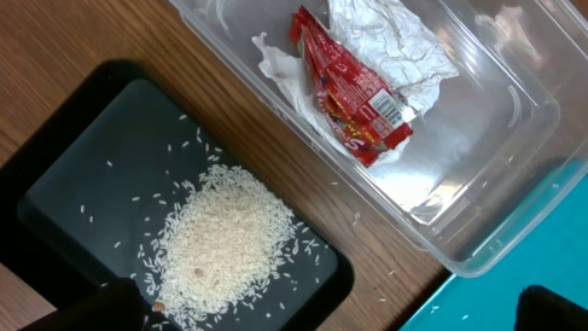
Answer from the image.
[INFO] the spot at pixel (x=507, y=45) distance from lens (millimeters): 334
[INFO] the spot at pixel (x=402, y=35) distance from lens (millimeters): 310
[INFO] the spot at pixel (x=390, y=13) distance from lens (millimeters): 310
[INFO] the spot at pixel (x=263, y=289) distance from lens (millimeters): 361
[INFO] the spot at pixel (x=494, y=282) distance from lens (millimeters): 358
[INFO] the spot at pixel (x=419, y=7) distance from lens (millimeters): 342
